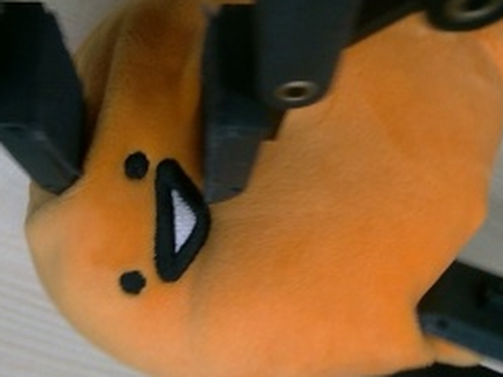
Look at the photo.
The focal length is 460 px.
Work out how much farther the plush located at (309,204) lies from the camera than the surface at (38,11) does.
That's about 2.5cm.
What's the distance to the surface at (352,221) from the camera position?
It's about 9.8cm away.
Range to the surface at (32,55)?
6.9cm.
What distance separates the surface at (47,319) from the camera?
That's 21.3cm.
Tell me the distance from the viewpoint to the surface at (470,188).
It's 10.4cm away.
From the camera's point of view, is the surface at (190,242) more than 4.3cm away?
yes
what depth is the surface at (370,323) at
That's 12.1cm.
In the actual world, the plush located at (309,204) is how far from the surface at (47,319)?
About 17.4cm.
